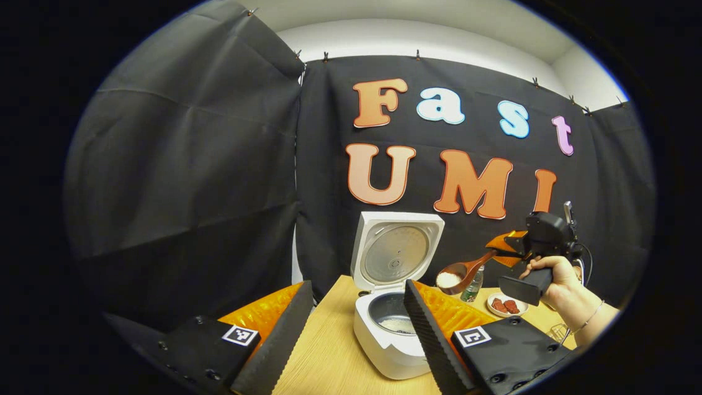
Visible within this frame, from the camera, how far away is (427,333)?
7.8cm

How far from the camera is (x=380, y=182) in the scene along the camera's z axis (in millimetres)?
889

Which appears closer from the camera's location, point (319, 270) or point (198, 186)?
point (198, 186)

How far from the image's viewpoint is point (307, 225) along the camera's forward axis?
1038 millimetres

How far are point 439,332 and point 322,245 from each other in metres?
1.015

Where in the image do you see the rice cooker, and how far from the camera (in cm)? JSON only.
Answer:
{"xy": [394, 325], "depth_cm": 46.3}

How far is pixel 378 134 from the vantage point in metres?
0.874

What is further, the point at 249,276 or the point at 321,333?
the point at 249,276

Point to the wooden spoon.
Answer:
[459,274]

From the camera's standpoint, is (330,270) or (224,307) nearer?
(224,307)

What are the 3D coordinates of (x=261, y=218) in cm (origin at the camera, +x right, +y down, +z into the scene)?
(-37.4, 9.9, 76.7)

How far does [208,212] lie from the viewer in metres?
0.503

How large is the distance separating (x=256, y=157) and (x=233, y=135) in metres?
0.156

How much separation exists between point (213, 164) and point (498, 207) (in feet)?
3.673

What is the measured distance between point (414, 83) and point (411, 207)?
69.2cm

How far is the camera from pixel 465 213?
2.488 feet

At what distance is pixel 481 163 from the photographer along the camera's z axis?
72.0 centimetres

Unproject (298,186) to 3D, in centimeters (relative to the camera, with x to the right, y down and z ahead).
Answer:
(-28.1, -6.6, 102.9)

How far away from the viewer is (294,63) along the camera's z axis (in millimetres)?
876
